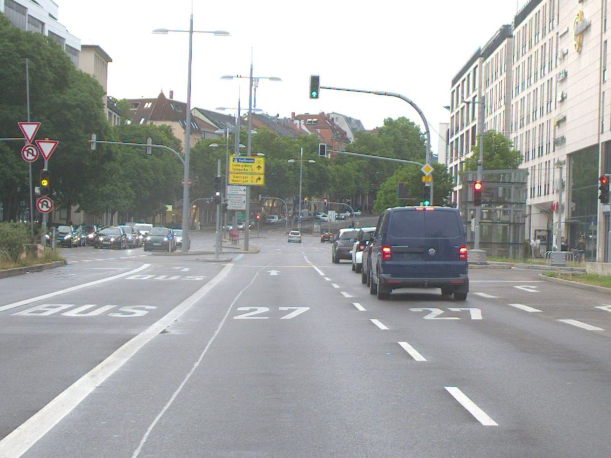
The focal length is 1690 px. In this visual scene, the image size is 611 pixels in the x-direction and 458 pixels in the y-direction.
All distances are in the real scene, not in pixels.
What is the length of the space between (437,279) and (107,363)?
1728 centimetres

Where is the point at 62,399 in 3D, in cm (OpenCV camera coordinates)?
(-214, 149, 1486)

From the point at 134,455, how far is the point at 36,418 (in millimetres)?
2086

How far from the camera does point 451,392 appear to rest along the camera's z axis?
622 inches

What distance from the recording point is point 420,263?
35.0m

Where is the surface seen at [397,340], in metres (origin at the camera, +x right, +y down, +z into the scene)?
(1.20, 1.45, 22.29)

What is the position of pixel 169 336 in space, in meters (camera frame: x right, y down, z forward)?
(-1.83, 1.44, 22.84)

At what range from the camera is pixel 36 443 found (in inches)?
473

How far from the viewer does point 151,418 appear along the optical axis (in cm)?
1380

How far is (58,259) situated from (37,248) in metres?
2.46

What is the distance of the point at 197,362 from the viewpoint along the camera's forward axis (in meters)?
18.7

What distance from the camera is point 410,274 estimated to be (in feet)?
115

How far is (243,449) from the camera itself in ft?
39.0

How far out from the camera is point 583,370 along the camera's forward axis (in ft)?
59.6

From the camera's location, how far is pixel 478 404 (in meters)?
14.8
